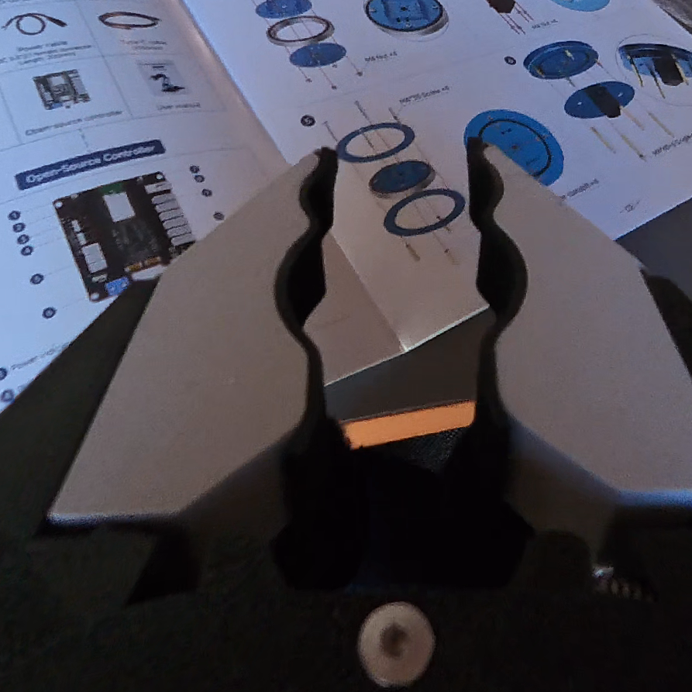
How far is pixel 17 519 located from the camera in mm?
71

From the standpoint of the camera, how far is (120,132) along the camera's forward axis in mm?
188

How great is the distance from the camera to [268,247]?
10.0 cm

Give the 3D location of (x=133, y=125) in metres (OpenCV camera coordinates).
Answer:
(-0.065, -0.070, 0.190)

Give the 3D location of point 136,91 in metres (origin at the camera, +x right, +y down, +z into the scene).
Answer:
(-0.067, -0.084, 0.196)

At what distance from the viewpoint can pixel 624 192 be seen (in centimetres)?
21.8

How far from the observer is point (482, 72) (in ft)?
0.769

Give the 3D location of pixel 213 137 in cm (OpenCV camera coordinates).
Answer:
(-4.3, -6.9, 19.8)

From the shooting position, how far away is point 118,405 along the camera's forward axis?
8.0 cm

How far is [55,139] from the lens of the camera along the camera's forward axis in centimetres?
18.3

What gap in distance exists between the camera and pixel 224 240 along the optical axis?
10.3 centimetres

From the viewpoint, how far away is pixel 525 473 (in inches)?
2.90
